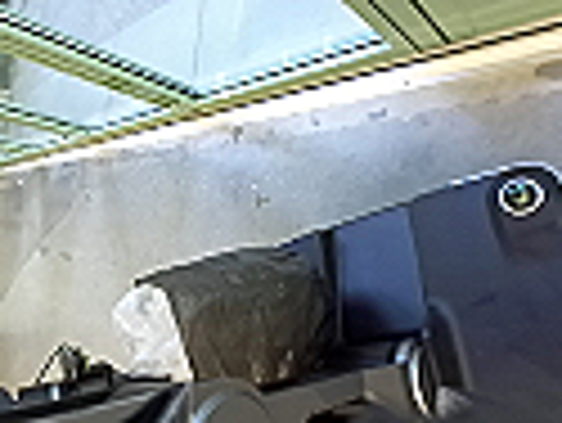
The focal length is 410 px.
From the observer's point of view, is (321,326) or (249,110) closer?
(321,326)

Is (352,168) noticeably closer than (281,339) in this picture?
No

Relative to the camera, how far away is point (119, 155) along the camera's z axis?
2.064 m

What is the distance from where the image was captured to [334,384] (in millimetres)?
464

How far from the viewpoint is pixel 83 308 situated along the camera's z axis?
2129mm

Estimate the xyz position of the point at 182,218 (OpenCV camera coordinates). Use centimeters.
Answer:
(-40.0, 2.7, 162.6)

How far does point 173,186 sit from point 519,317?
1.391 metres

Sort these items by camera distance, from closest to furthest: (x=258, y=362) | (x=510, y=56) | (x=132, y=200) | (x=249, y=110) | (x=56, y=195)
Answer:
1. (x=258, y=362)
2. (x=510, y=56)
3. (x=249, y=110)
4. (x=132, y=200)
5. (x=56, y=195)

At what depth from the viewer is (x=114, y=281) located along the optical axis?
192.9cm

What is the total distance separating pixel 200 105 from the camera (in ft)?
4.953

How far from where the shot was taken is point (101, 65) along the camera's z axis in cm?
123.2

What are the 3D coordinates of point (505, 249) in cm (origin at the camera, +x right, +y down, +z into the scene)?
(33.2, 5.7, 61.6)

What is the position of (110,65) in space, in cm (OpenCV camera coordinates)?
(-53.4, -45.8, 124.7)

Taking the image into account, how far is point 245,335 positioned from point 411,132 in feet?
2.291

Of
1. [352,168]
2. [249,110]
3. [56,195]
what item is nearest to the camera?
[352,168]

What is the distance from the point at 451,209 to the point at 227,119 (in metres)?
1.029

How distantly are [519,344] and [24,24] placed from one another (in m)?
1.314

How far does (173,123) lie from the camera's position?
5.714 feet

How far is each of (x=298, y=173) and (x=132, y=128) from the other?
1037 millimetres

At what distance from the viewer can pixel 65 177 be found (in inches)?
98.32

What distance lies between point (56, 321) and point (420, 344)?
2.334 metres

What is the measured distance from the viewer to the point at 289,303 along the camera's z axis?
610mm

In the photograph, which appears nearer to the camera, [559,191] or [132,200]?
[559,191]
